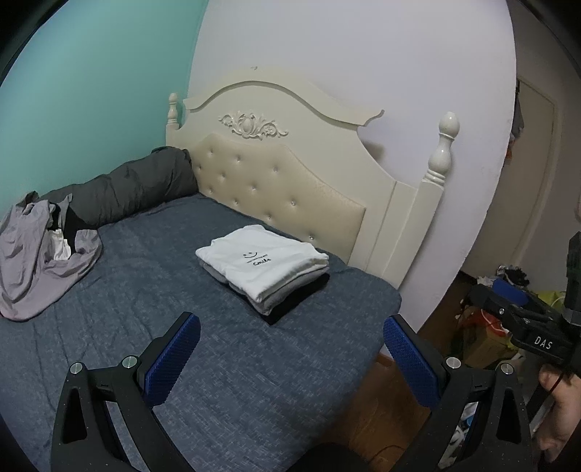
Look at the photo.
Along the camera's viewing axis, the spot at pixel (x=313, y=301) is 54.2 cm out.
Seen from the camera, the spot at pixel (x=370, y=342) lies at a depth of 45.2 cm.
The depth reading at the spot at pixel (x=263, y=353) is 41.3 cm.
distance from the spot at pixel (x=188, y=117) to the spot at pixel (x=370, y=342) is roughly 117.1 cm
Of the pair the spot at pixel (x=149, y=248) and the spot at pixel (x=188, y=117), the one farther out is the spot at pixel (x=188, y=117).
